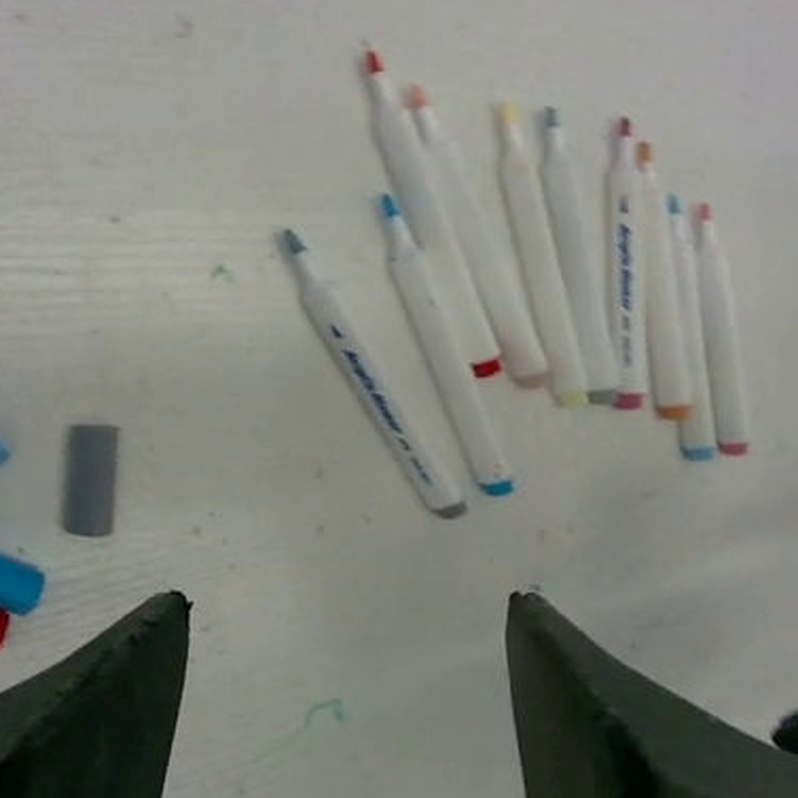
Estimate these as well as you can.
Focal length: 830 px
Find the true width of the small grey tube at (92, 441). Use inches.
Approximately 0.5 inches.
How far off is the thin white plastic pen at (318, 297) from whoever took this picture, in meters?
It's about 0.256 meters away.
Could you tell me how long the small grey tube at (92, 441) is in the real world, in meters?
Roughly 0.031 meters.
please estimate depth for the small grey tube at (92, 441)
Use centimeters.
It's roughly 22.9 centimeters from the lens.
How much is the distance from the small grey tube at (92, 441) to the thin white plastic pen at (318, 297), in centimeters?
Roughly 8.0 centimeters.
